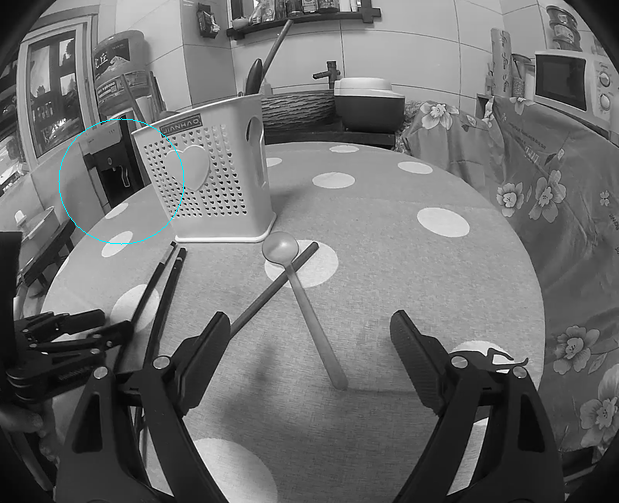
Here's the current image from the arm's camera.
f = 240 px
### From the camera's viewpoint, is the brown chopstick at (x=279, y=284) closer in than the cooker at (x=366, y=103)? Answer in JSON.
{"estimate": true}

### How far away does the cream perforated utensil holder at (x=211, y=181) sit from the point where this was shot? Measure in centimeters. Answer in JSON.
{"estimate_cm": 21.9}

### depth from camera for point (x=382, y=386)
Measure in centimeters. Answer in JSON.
{"estimate_cm": 12.8}

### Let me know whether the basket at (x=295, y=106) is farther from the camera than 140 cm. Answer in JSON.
{"estimate": false}

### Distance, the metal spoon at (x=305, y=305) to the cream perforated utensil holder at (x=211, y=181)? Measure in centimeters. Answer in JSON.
{"estimate_cm": 15.2}

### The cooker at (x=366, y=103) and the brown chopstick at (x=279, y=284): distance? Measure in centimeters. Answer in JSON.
{"estimate_cm": 64.3}

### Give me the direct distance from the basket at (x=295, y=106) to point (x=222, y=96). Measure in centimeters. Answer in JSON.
{"estimate_cm": 53.4}

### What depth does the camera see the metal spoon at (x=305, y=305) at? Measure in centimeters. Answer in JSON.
{"estimate_cm": 18.8}

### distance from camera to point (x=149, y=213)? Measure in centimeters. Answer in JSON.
{"estimate_cm": 36.8}

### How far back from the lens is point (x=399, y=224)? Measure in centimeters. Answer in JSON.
{"estimate_cm": 26.5}

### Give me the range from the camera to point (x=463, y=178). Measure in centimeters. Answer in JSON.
{"estimate_cm": 59.8}

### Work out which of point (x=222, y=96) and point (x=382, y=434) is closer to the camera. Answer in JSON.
{"estimate": "point (x=382, y=434)"}

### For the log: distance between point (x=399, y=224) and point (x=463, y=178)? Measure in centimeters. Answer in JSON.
{"estimate_cm": 53.1}

